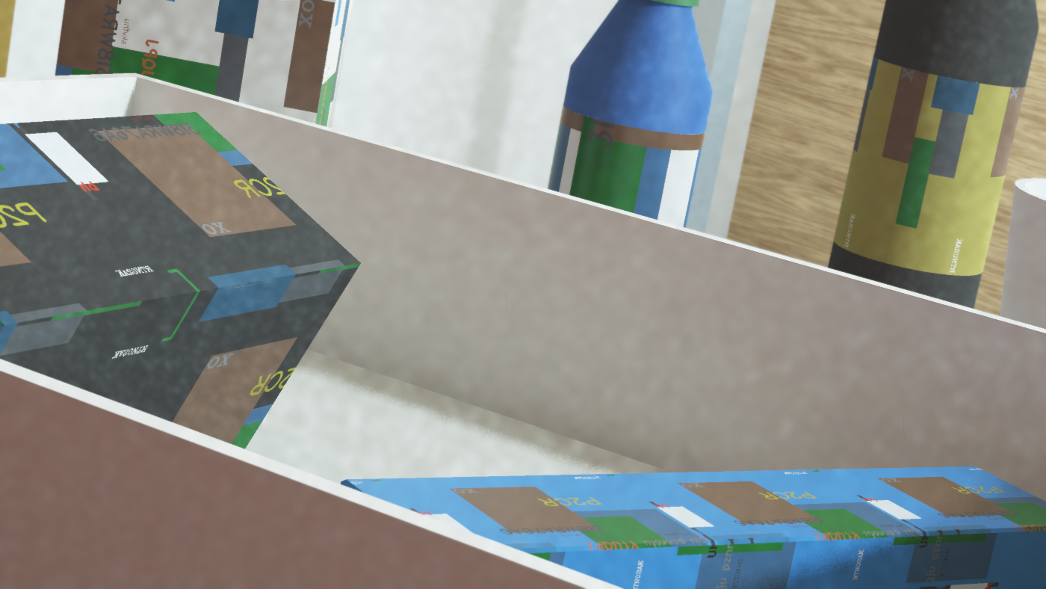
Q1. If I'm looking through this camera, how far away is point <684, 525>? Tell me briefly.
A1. 19.5 inches from the camera.

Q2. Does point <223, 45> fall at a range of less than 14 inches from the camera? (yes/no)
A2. No

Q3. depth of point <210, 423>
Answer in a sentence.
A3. That's 21.8 inches.

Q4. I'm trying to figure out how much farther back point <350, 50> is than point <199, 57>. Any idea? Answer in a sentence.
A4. It's 120.5 inches farther away.

